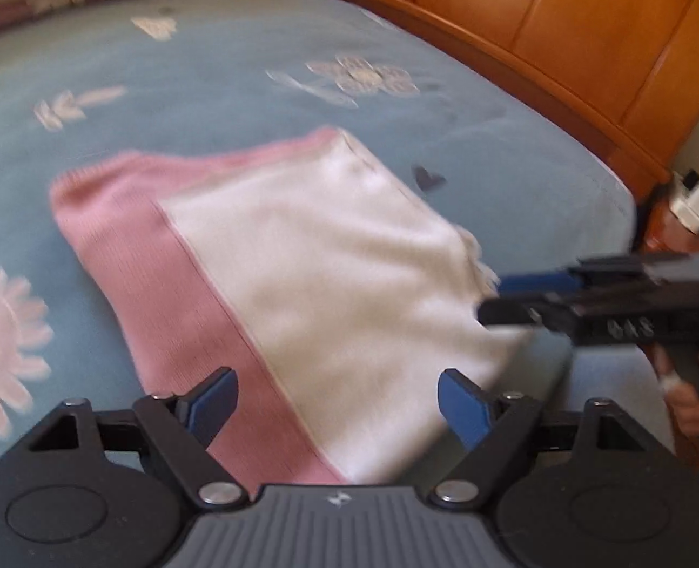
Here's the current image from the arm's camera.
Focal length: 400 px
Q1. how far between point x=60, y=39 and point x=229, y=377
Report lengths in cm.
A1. Around 69.8 cm

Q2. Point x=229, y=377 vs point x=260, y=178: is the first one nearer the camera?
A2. Yes

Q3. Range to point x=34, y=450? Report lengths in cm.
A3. Around 6.1 cm

